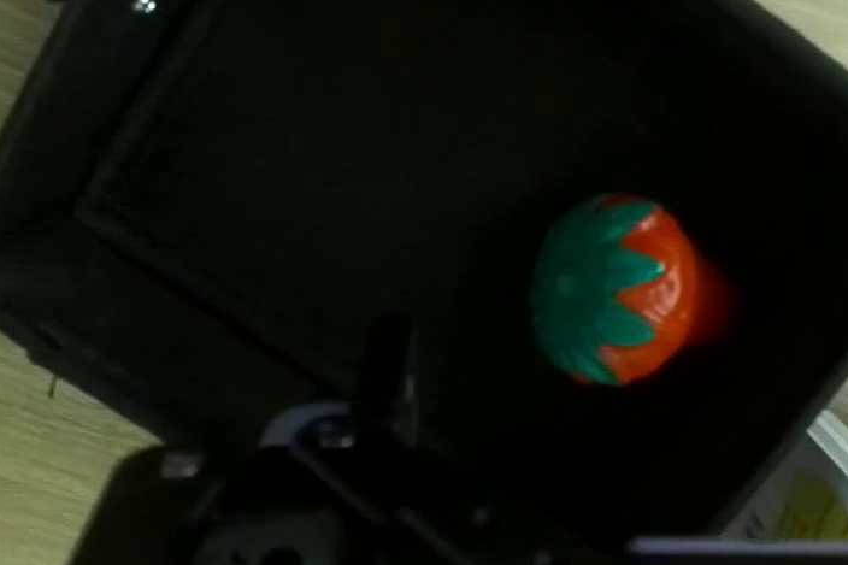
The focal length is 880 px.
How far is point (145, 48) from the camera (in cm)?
21.7
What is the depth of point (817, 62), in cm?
17.1
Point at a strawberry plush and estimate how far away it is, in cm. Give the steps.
Location: (617, 294)
Edges: (538, 345), (687, 237)
Size in the image = sqrt((687 - 538)^2 + (345 - 237)^2) = 184 px
Real size: about 4.5 cm
Depth = focal length * real size / size in the image = 880 * 4.5 / 184 = 21.5 cm
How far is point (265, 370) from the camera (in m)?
0.232
